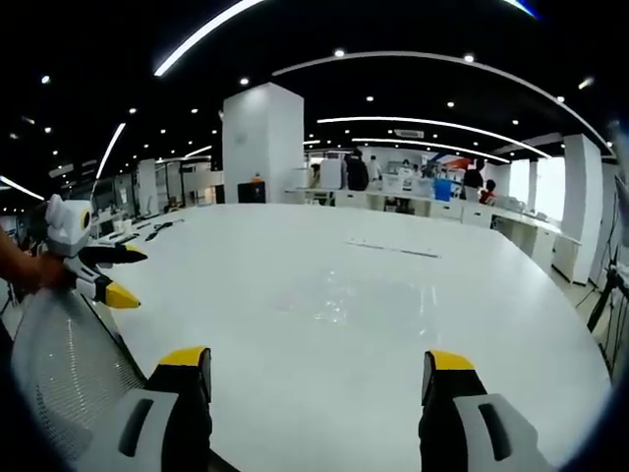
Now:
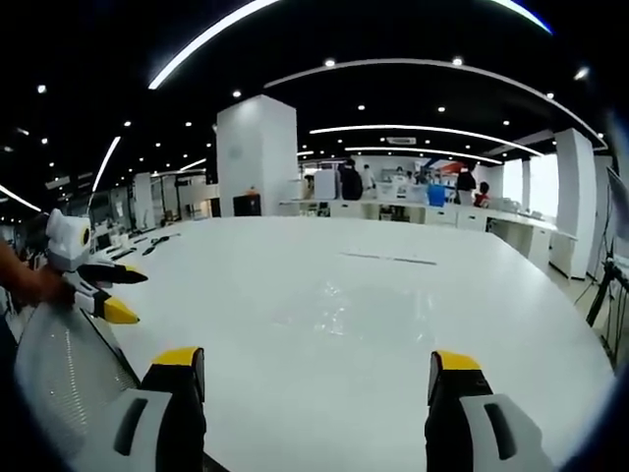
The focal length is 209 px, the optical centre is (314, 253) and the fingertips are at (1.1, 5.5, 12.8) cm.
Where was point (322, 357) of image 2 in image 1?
[323, 348]
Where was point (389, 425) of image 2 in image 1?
[384, 421]
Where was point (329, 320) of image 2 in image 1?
[332, 310]
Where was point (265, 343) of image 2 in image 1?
[266, 332]
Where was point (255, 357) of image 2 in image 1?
[255, 346]
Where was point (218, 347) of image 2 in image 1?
[219, 334]
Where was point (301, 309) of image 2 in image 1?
[304, 298]
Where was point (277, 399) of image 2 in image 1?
[276, 390]
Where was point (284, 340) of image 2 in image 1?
[285, 329]
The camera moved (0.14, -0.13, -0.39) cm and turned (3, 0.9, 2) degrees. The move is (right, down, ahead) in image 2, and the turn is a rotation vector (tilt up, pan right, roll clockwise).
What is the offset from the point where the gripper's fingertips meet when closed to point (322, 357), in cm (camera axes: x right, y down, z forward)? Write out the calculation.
Match in image 1: (323, 348)
Lens distortion: small
With the camera's turn undone = (323, 348) rotated by (-3, -0.9, -2) degrees = (323, 361)
Parallax in y = 361 - 357 = 4 px, too small to triangulate
Estimated depth ~ 24.8 cm
Right of the camera ~ 1.1 cm
Down from the camera ~ 13.4 cm
From the fingertips = (right, down, depth) - fingertips = (1.1, 13.4, 24.8) - (1.1, 5.5, 12.8) = (0.0, 7.9, 12.0) cm
If I closed now, would that point be between the fingertips? no
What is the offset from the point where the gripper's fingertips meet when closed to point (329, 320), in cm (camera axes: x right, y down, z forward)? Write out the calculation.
Match in image 1: (332, 310)
Lens distortion: small
With the camera's turn undone = (332, 310) rotated by (-3, -0.9, -2) degrees = (331, 321)
Parallax in x = 331 - 329 = 2 px, too small to triangulate
Estimated depth ~ 32.6 cm
Right of the camera ~ 2.4 cm
Down from the camera ~ 10.7 cm
From the fingertips = (right, down, depth) - fingertips = (2.4, 10.7, 32.6) - (1.1, 5.5, 12.8) = (1.3, 5.2, 19.8) cm
If I closed now, would that point be between the fingertips? no
